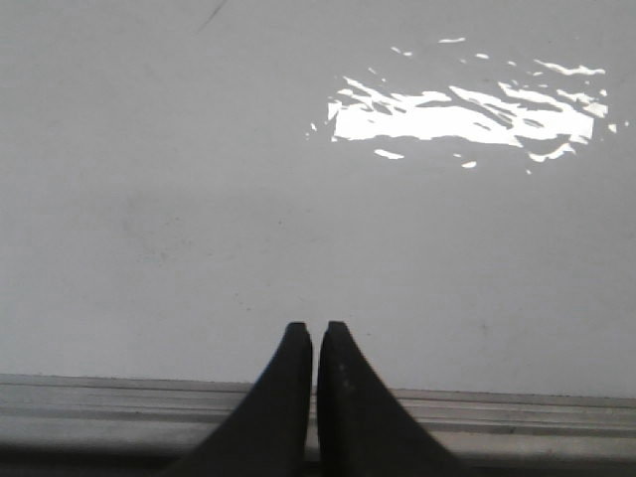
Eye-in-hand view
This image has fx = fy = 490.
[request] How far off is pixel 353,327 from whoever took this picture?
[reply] Approximately 15 centimetres
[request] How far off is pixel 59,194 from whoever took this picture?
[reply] Approximately 16 centimetres
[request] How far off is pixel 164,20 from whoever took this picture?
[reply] Approximately 17 centimetres
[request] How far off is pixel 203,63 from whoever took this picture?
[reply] Approximately 17 centimetres
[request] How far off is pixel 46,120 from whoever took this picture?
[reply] Approximately 16 centimetres
